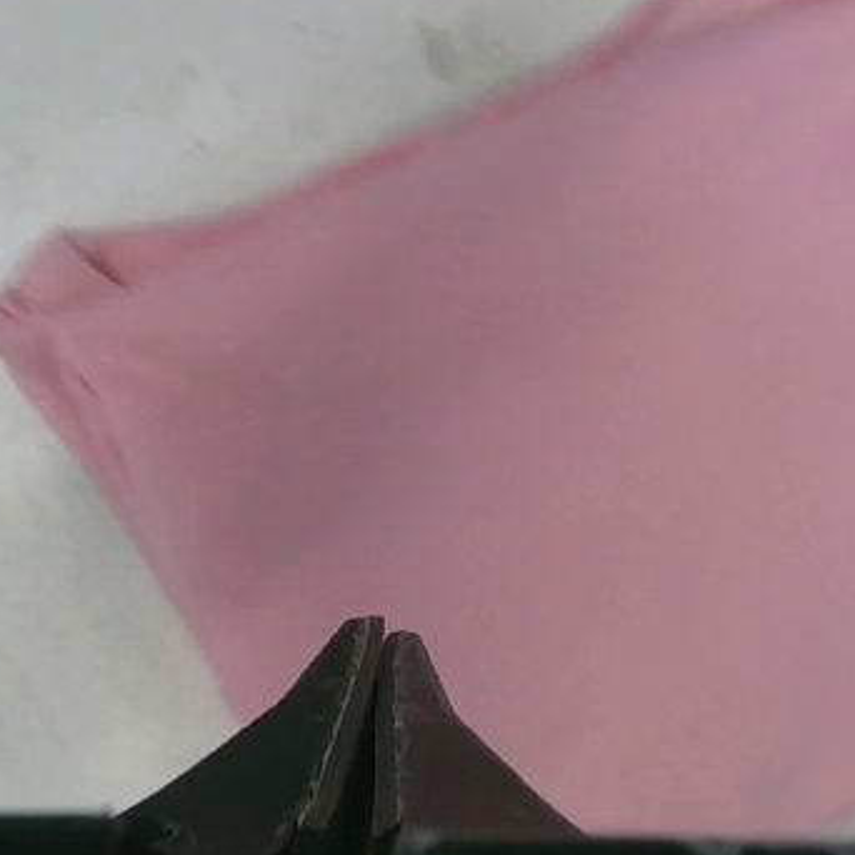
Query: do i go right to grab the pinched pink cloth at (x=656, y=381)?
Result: yes
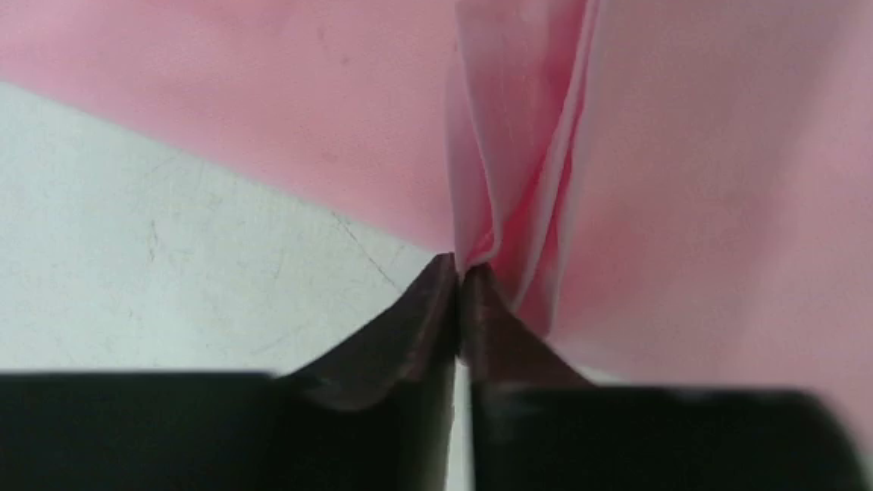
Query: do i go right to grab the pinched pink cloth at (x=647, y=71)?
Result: yes
